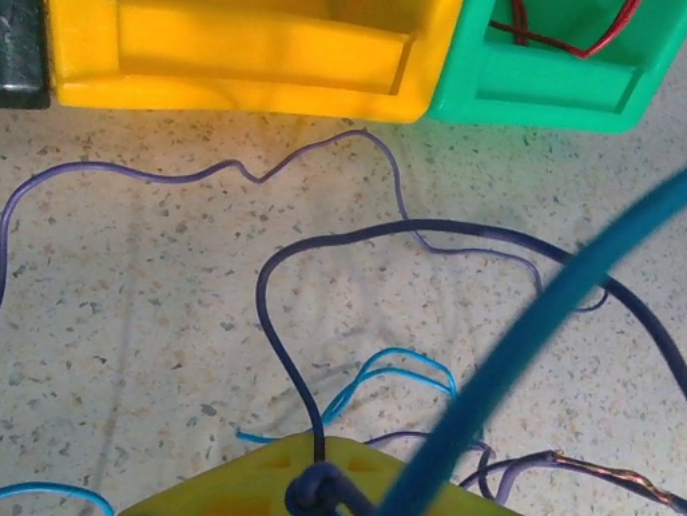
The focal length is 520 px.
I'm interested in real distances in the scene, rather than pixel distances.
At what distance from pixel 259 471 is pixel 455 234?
0.522ft

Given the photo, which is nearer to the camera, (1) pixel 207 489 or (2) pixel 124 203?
(1) pixel 207 489

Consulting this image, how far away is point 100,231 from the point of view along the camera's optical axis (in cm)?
15.3

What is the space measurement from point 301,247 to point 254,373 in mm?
47

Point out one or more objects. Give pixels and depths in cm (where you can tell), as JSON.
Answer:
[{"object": "red wire", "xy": [607, 38]}, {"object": "green bin", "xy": [552, 70], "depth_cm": 20.9}, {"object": "blurred blue strand", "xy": [552, 333]}, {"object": "thin lilac wire", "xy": [162, 179]}, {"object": "dark purple strand", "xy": [286, 360]}]

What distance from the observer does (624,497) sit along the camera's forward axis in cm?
21.5

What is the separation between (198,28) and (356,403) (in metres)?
0.12

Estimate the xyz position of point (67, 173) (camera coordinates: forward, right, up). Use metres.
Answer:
(0.154, -0.084, 0.026)

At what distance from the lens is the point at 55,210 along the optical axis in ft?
0.49

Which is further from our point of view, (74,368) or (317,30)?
(317,30)

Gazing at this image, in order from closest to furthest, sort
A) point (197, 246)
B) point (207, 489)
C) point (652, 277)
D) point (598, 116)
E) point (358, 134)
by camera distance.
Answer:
point (207, 489) < point (197, 246) < point (358, 134) < point (598, 116) < point (652, 277)

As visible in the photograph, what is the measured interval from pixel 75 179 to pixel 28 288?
36 millimetres

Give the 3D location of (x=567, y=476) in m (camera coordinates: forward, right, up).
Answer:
(0.205, 0.087, -0.086)

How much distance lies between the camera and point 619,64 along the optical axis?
0.23 meters

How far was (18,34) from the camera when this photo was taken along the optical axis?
0.12 metres

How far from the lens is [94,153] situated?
16.0cm

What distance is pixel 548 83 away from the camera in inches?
8.32

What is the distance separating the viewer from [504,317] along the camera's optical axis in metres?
0.22
